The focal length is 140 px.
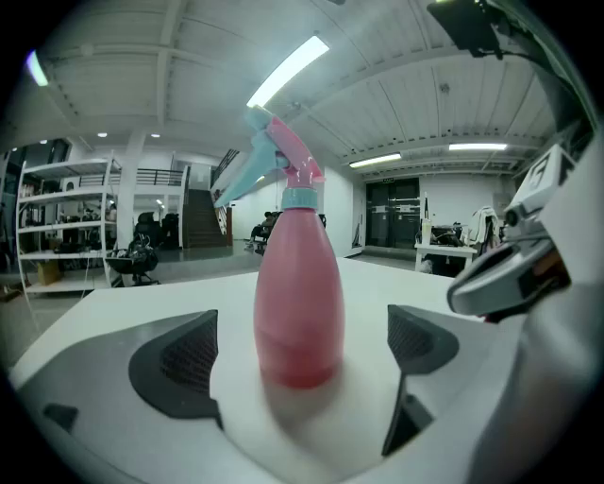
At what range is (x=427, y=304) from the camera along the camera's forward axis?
20.6 cm

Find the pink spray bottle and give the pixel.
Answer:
(297, 303)
